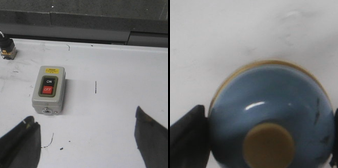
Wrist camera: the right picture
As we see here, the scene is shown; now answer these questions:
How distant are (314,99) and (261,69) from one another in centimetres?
2.6

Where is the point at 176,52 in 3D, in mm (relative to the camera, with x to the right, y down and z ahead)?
(-59, -25, 196)

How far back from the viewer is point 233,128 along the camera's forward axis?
10.1 cm

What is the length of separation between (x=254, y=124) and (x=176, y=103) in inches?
4.53

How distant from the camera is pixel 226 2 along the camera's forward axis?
0.628 ft

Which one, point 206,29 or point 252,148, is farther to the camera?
point 206,29

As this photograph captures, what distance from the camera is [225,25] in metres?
0.19

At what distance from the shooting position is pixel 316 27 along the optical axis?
0.607 feet

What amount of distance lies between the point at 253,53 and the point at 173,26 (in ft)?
0.21

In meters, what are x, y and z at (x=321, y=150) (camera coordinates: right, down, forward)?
(0.028, 0.027, 0.103)

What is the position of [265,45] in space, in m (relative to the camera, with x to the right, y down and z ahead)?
(0.009, -0.029, 0.189)

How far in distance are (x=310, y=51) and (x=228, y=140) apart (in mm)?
109

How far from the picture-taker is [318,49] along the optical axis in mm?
185

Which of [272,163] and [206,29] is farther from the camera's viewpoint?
[206,29]

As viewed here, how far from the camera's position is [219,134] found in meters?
0.10

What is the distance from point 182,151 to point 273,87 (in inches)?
1.59

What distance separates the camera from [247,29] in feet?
0.62

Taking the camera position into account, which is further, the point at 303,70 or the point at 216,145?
the point at 303,70

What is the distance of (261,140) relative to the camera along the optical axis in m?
0.10

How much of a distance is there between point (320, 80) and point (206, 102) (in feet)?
0.29

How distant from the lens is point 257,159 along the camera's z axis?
0.10 metres
